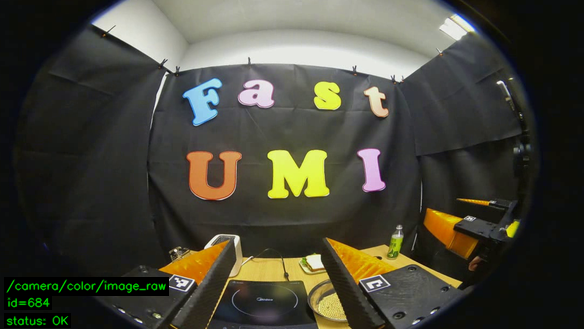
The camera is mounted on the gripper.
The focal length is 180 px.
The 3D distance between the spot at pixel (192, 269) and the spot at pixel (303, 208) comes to 0.857 m.
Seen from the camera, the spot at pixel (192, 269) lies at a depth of 0.078 m.
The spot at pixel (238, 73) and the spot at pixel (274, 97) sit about 0.358 m from each other.
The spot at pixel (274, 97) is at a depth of 1.020 m.
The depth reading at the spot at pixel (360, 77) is 1.106 m.
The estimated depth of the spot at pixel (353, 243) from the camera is 0.877 m.
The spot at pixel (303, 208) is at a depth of 0.904 m.
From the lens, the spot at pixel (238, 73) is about 1.008 m away.
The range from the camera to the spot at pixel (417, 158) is 0.999 m.
